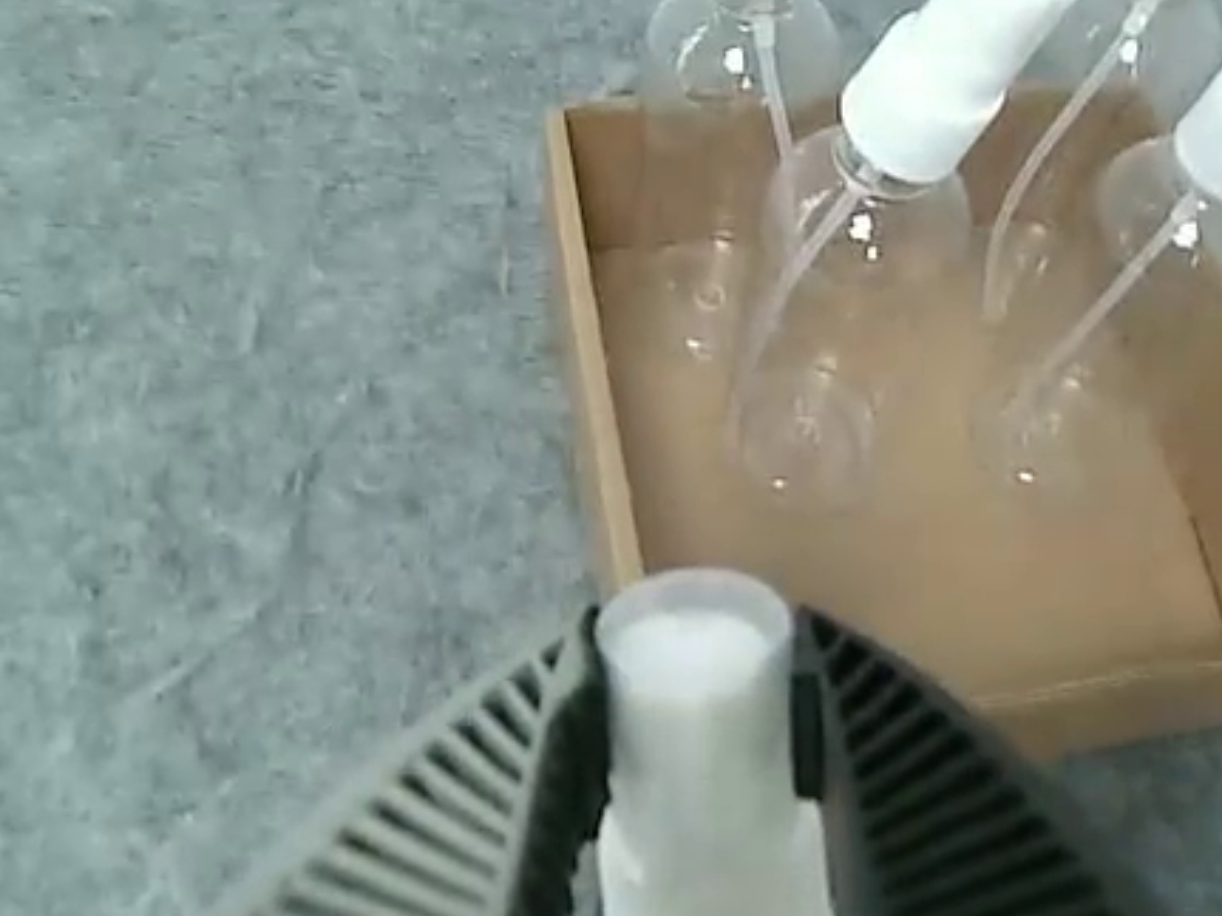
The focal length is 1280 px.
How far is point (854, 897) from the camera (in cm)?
9.4
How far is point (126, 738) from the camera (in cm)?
25.7
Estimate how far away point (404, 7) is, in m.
0.378
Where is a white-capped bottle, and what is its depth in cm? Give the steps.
Location: (741, 72)
Endpoints: (642, 65), (843, 65)
Size in pixels = 843 − 642 = 201 px
Physical size ≈ 4.1 cm
Distance from the camera = focal length × physical size ÷ size in pixels = 1280 × 4.1 ÷ 201 = 26.1 cm
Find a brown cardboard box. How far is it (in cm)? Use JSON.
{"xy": [1220, 579], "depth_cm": 30.8}
